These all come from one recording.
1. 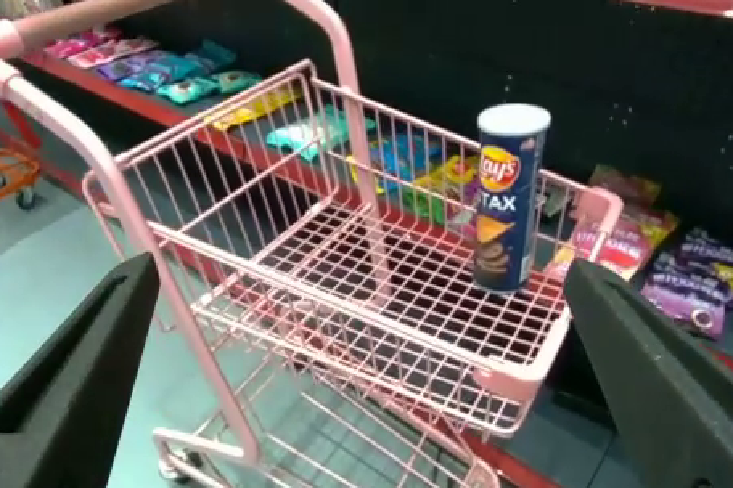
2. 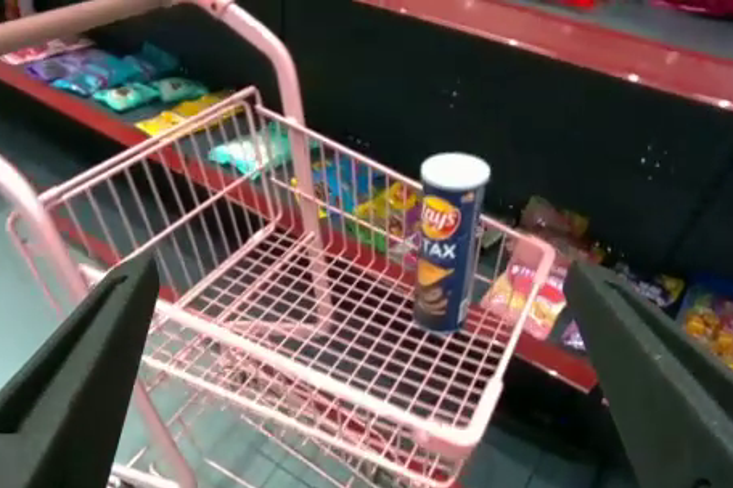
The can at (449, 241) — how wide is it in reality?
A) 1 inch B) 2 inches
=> B
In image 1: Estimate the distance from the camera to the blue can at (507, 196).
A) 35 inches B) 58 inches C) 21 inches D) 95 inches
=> C
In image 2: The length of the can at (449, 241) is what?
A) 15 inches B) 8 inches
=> B
